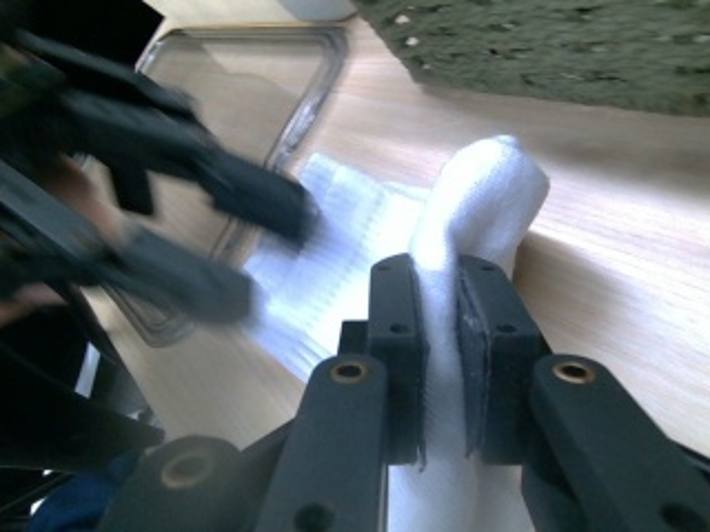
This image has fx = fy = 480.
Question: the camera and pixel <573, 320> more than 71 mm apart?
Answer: Yes.

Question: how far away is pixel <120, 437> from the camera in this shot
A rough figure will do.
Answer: 503 mm.

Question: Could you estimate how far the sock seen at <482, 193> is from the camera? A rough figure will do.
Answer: 108 mm.

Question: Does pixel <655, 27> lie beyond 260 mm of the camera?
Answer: No.

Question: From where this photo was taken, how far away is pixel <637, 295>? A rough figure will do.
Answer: 124 mm.

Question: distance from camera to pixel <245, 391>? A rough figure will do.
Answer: 212 mm.

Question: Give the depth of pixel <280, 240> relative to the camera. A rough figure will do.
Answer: 183 mm.

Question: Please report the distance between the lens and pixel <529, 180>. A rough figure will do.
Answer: 110 mm.

